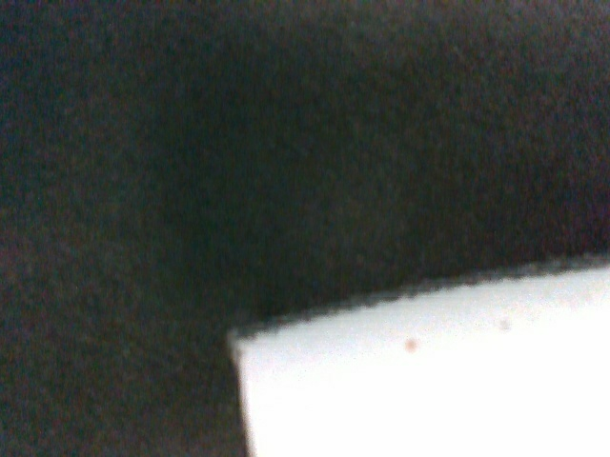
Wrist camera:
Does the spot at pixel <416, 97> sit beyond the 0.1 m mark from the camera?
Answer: No.
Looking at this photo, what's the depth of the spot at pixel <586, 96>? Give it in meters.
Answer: 0.071 m.
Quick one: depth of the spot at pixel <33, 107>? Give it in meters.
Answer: 0.073 m.
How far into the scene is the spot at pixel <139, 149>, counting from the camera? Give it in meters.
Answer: 0.072 m.
